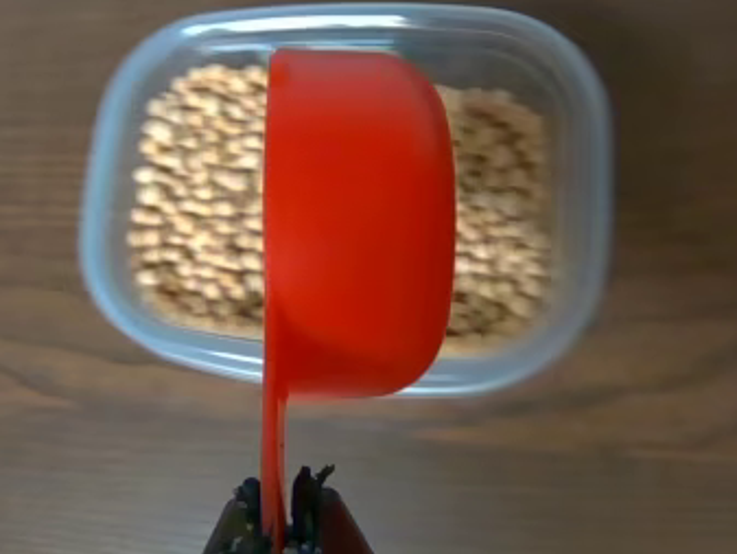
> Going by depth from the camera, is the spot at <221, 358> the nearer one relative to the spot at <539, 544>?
yes
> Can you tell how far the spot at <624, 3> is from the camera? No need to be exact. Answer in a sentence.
Its depth is about 30 centimeters.
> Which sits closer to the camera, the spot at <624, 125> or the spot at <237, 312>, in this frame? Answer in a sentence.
It's the spot at <237, 312>.
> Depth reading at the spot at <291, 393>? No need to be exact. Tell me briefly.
11 centimeters, roughly.
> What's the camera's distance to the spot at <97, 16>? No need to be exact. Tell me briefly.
Looks like 33 centimeters.
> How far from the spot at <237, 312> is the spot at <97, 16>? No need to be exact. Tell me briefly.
Looks like 18 centimeters.
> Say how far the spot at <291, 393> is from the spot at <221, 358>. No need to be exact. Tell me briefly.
Just about 11 centimeters.
